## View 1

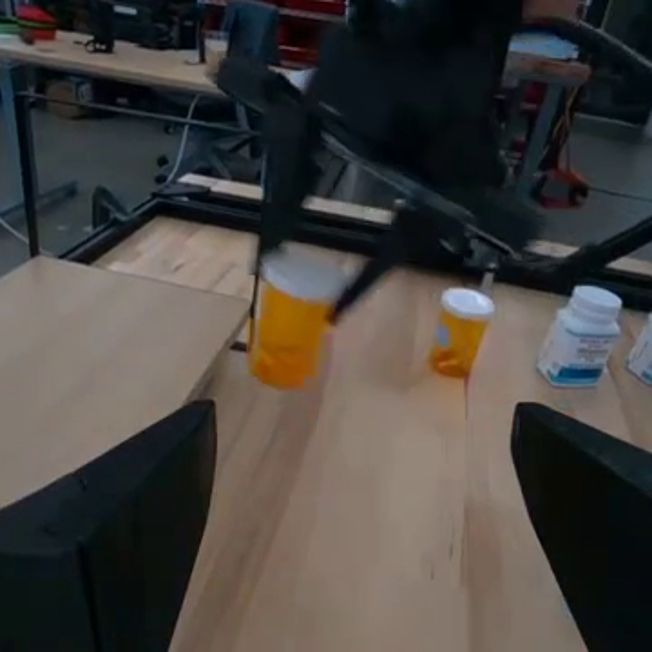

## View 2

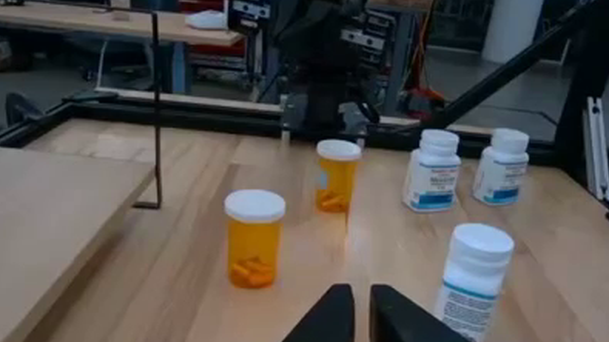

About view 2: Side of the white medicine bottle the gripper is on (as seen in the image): left
